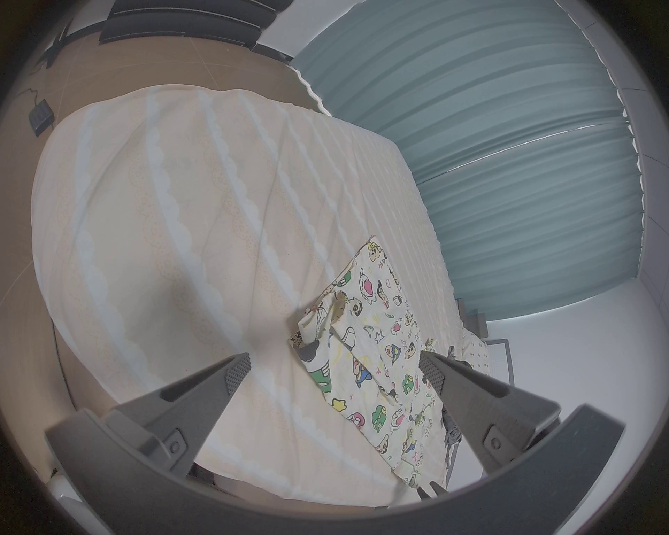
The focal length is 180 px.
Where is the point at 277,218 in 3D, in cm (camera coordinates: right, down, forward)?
(-6.7, -5.8, 20.7)

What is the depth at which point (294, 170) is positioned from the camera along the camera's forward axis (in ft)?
0.820

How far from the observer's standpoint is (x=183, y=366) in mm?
101

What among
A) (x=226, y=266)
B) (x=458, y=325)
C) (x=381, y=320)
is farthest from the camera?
(x=458, y=325)

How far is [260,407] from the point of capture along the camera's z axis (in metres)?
0.134

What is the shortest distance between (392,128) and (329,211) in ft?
4.672

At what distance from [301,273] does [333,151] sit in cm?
30.4

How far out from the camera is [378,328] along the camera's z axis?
293mm

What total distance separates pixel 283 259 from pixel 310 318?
0.240 feet

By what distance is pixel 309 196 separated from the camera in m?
0.262

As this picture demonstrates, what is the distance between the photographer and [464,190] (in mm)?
1151

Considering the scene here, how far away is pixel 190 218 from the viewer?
129mm

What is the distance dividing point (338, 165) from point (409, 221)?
0.435 meters

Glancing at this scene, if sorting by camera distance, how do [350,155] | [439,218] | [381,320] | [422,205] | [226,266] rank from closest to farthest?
[226,266] → [381,320] → [350,155] → [422,205] → [439,218]

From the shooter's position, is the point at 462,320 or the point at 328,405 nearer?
the point at 328,405

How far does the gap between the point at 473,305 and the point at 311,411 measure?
2.173 meters

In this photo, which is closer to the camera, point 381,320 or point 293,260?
point 293,260

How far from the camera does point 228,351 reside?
0.130 meters

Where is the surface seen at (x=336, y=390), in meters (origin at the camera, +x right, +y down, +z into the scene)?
(0.004, 0.150, 0.193)

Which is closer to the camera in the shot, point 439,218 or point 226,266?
point 226,266

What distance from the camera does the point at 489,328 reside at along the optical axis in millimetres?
1559

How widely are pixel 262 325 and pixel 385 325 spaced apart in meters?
0.231

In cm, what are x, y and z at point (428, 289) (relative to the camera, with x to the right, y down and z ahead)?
(38.3, 9.1, 67.4)
